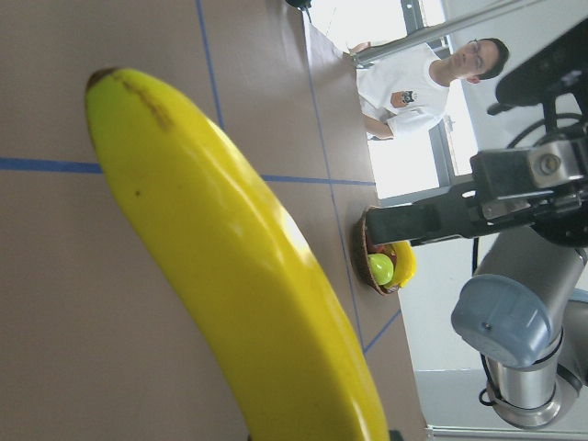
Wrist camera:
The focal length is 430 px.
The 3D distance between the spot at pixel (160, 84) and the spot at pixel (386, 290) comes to 0.990 metres.
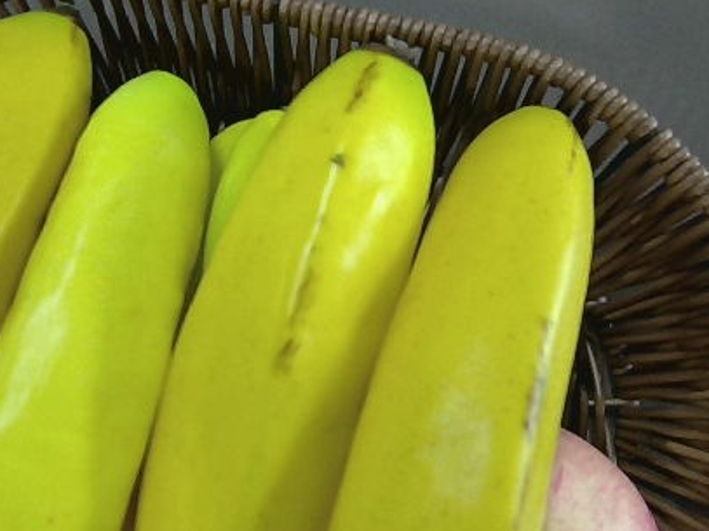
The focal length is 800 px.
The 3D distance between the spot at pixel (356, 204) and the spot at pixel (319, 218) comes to 0.008 metres.
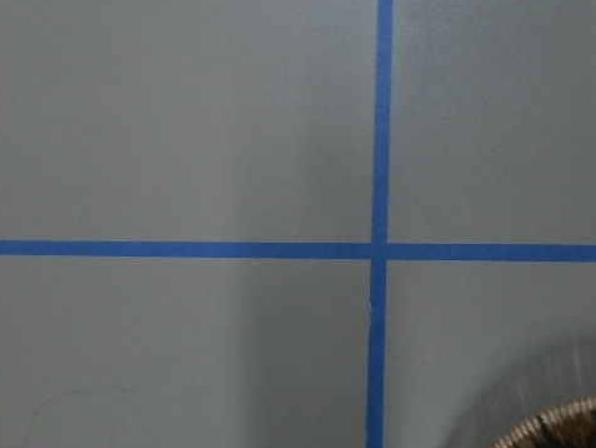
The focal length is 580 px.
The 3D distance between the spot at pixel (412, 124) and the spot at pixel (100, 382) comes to 0.264 metres.
